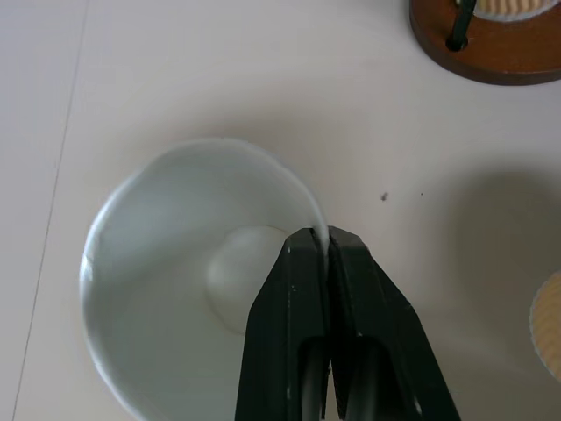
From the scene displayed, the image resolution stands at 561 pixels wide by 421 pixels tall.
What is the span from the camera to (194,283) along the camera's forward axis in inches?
5.46

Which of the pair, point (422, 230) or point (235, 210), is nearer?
point (235, 210)

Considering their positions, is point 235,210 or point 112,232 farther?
point 235,210

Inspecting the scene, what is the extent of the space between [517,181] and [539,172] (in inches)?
0.41

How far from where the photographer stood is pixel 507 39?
0.171 m

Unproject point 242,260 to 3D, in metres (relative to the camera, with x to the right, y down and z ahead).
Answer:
(-0.016, 0.020, 0.143)

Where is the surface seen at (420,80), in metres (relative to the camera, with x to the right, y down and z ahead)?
(0.075, -0.071, 0.186)

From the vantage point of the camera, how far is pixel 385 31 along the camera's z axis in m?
0.197

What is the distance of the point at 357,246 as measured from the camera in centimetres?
7.7

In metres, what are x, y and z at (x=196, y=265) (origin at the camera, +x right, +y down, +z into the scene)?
(-0.034, 0.022, 0.139)

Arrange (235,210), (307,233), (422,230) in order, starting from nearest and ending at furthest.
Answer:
(307,233) < (235,210) < (422,230)

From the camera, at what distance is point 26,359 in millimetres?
225

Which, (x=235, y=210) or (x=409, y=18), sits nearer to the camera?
(x=235, y=210)

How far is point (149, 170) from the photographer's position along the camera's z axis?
0.329ft

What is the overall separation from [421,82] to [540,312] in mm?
124

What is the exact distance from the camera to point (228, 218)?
13.6cm

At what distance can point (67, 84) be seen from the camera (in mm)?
260

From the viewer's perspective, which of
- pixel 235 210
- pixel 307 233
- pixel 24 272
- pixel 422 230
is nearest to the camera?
pixel 307 233

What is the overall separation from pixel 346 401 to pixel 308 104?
0.165 meters

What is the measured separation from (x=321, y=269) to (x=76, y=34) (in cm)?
29.8

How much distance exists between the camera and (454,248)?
0.533 ft

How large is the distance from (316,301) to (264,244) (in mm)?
80

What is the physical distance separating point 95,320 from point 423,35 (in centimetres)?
19.9
